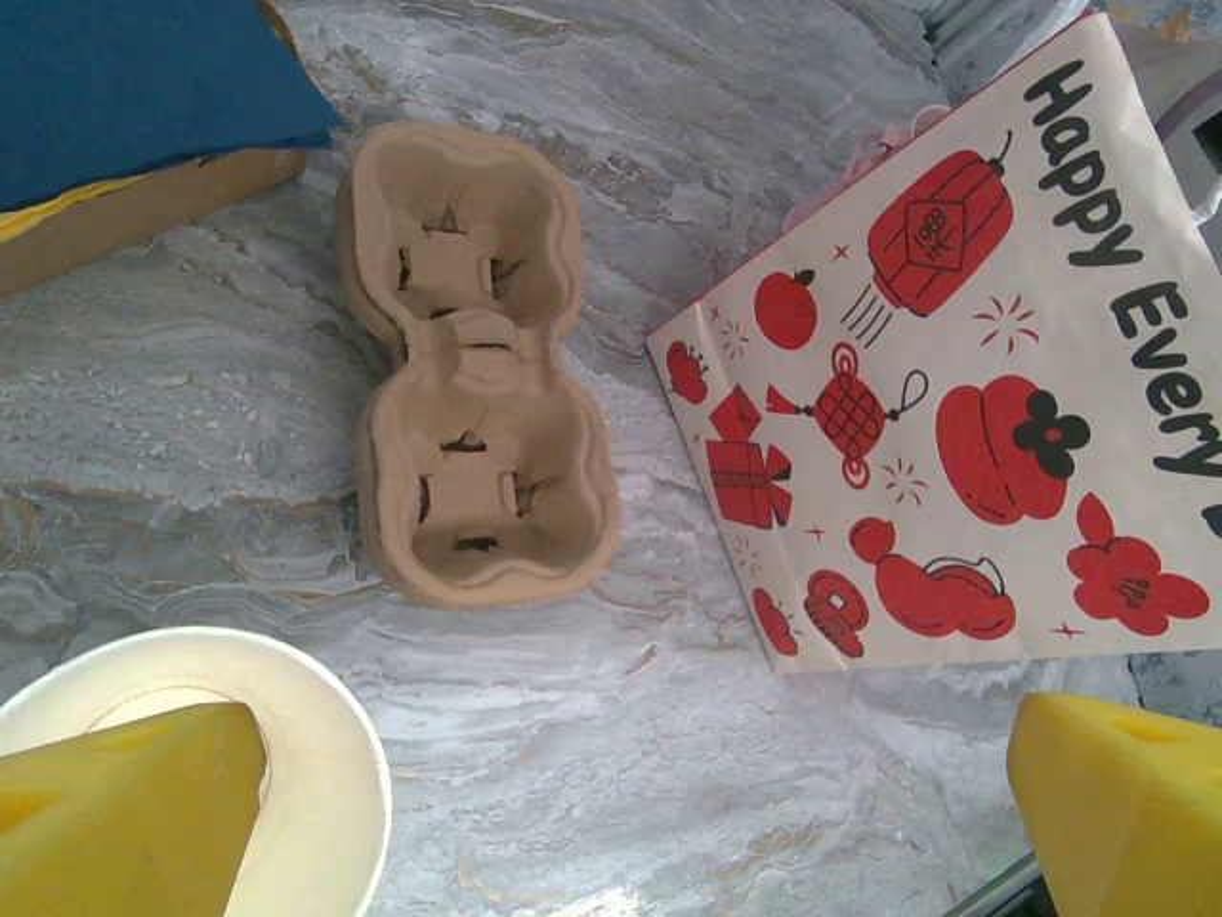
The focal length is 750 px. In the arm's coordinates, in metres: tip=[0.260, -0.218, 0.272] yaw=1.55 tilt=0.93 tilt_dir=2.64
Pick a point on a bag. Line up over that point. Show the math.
Bag: pixel (948, 400)
Spot straight below the gripper: (396, 733)
Gap right in the picture: about 0.196 m
Gap up in the picture: about 0.121 m
Picture right, in the arm's axes = (cos(yaw), sin(yaw)) = (cos(1.55), sin(1.55)) = (0.021, 1.000)
Picture up, in the arm's axes = (-sin(yaw), cos(yaw)) = (-1.000, 0.021)
Move = gap right * picture right + gap up * picture up = 0.196 * (0.021, 1.000) + 0.121 * (-1.000, 0.021) = (-0.117, 0.199) m
Goal = tip + move = (0.260, -0.218) + (-0.117, 0.199) = (0.143, -0.019) m
Distance to move = sqrt((-0.117)^2 + 0.199^2) = 0.231 m
Already lined up (within 0.02 m)? 0.231 >= 0.02, so no
